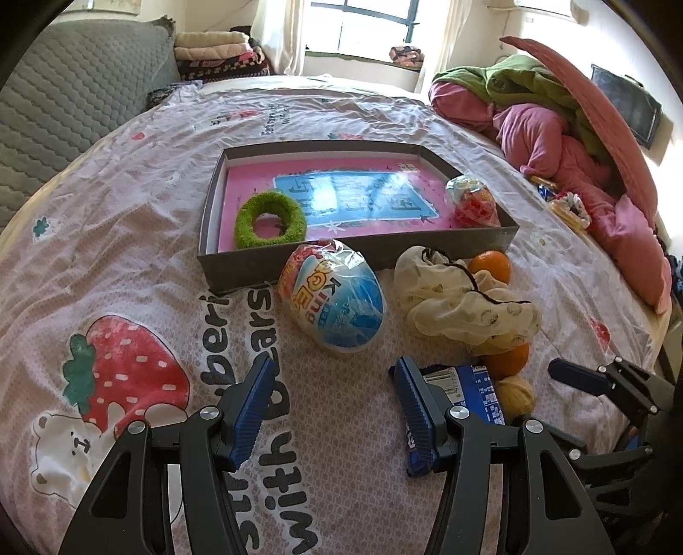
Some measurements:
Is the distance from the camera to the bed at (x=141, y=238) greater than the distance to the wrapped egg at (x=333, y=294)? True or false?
true
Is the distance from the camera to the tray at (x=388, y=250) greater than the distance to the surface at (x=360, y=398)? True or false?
true
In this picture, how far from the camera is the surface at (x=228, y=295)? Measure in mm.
175 millimeters
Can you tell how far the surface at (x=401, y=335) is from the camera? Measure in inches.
6.5 inches
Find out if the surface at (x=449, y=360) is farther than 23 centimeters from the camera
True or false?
false
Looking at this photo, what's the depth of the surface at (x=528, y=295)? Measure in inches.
8.2 inches
